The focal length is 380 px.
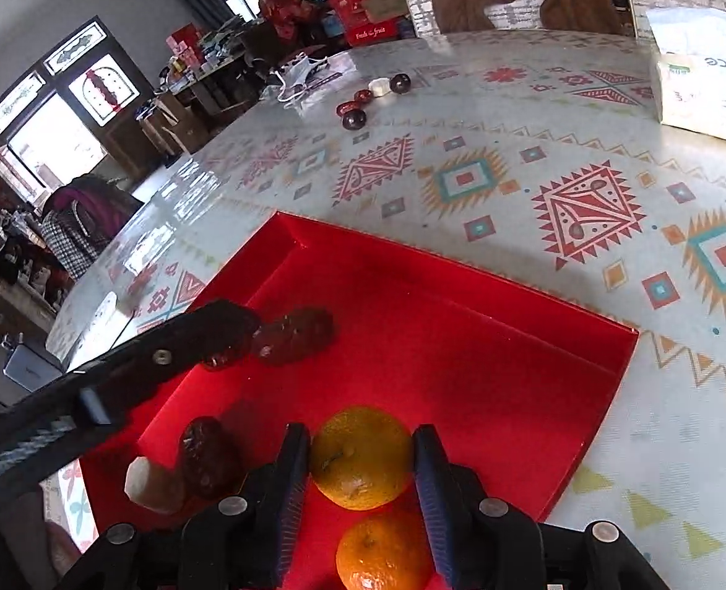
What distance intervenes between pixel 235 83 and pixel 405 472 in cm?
410.9

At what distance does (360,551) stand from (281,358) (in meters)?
0.121

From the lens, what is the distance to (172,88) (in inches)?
144.08

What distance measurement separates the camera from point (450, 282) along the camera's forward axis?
0.178 m

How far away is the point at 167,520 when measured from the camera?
173 mm

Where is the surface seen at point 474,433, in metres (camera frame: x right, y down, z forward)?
(0.047, 0.057, 0.147)

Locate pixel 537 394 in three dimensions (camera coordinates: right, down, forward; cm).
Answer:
(7.4, 4.0, 14.4)

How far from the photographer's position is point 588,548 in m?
0.056

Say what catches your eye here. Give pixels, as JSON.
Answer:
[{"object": "white tissue box", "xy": [725, 88]}]

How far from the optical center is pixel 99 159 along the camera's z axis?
3.723 meters

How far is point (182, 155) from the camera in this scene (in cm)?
402.8

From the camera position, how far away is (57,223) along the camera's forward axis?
83.1 cm

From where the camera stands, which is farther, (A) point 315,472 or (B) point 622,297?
(B) point 622,297

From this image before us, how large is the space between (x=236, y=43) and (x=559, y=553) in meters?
3.833

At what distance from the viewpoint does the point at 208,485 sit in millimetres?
157

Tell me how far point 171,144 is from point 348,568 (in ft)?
16.038

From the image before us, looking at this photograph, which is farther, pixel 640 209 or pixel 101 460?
pixel 101 460

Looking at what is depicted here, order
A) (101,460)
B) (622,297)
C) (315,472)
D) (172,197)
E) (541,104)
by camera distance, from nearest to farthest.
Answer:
(315,472)
(622,297)
(101,460)
(541,104)
(172,197)
